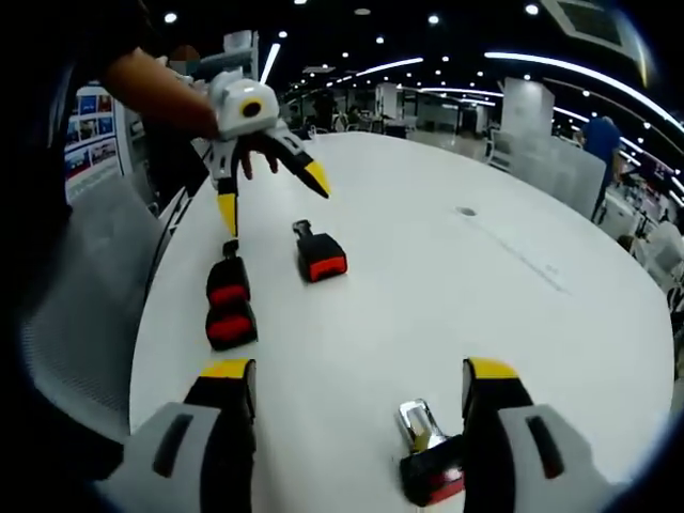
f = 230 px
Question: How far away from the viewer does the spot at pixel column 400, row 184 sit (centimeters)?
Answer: 54.2 cm.

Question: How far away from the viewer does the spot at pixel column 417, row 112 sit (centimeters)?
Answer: 487.5 cm.

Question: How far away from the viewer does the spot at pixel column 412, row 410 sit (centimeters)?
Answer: 14.4 cm.

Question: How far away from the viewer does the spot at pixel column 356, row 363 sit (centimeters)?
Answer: 18.4 cm.

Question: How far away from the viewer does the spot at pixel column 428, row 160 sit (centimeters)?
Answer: 79.4 cm.

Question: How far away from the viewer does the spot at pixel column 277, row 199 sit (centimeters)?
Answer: 47.8 cm.

